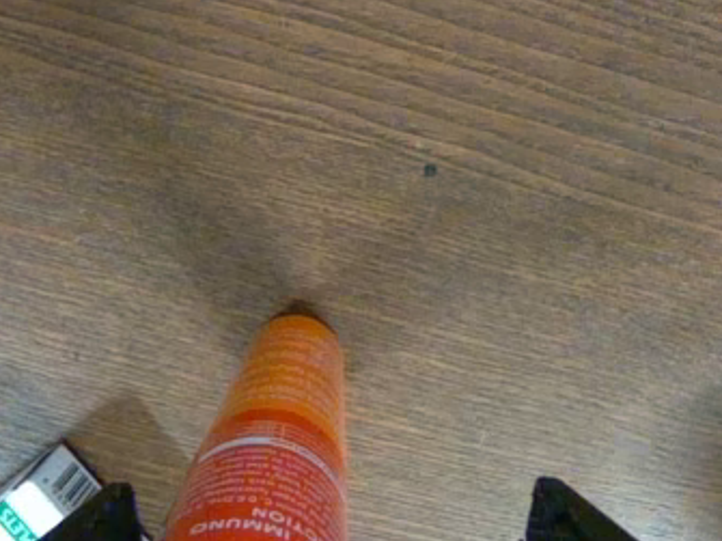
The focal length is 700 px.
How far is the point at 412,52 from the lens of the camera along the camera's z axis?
0.185 metres

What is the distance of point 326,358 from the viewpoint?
0.581 ft

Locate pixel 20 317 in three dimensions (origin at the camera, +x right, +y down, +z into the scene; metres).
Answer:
(-0.097, 0.013, 0.195)

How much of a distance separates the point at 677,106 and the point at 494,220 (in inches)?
2.23

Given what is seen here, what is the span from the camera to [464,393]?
0.200m

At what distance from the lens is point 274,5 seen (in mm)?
183

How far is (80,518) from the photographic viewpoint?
3.16 inches

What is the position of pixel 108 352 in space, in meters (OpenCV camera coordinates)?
(-0.072, 0.023, 0.197)

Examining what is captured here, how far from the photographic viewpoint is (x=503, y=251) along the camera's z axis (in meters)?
0.193

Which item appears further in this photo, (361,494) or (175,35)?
(361,494)

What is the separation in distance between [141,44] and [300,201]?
0.195 feet

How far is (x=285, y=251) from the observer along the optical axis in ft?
0.633

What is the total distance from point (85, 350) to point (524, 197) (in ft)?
0.427

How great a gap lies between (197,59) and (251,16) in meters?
0.018

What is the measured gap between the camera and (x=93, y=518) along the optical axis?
0.080 m

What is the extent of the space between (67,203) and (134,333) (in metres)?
0.040

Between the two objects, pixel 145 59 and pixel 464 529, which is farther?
pixel 464 529

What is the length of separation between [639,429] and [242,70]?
15.0cm

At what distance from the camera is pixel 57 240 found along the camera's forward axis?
192mm

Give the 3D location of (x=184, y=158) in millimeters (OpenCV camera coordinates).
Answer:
(-48, -30, 189)
